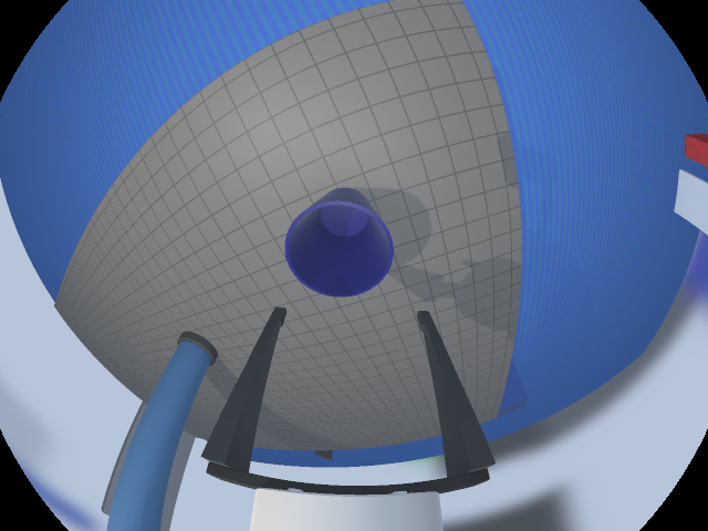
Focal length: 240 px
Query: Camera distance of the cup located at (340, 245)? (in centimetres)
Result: 26.1 cm
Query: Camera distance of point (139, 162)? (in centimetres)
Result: 21.7 cm
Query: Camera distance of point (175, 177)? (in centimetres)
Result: 23.5 cm
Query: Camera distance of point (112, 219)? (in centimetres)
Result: 25.9 cm
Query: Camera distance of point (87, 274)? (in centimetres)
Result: 32.7 cm
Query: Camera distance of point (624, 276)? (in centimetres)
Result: 108.2 cm
